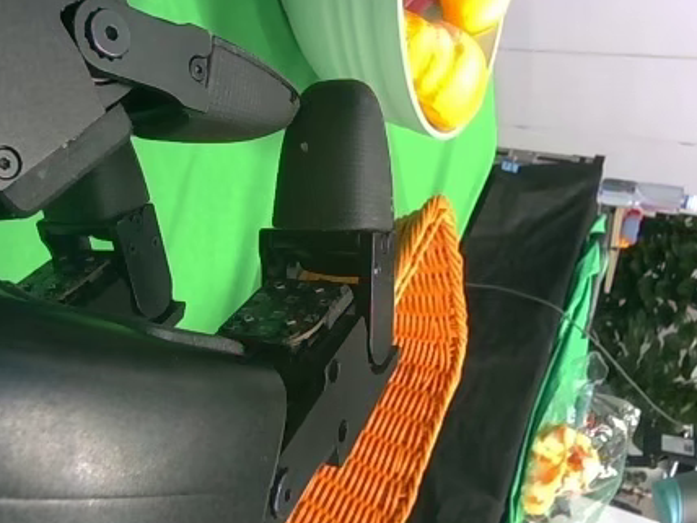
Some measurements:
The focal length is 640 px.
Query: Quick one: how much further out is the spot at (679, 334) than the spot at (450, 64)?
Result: approximately 420.2 cm
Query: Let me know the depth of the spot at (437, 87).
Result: approximately 37.2 cm
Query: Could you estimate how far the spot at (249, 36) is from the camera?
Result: approximately 32.9 cm
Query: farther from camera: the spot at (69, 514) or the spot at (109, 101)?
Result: the spot at (109, 101)
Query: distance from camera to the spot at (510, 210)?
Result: approximately 125.6 cm
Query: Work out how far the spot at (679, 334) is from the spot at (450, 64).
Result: approximately 479.0 cm
